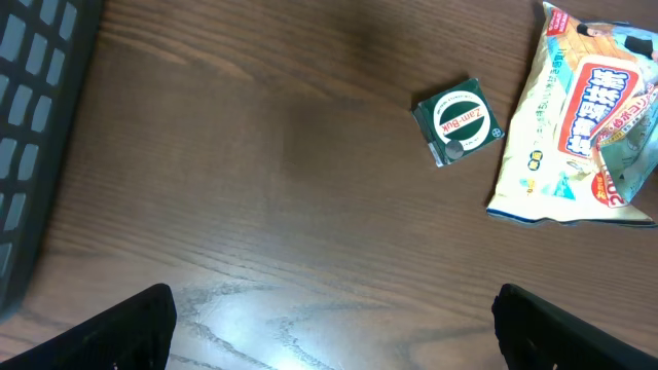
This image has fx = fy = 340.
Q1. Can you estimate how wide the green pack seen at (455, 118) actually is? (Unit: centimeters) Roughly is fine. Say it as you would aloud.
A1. Seven centimetres.

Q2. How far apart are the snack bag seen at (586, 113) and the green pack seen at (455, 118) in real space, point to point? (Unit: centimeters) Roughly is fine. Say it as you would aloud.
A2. Eleven centimetres.

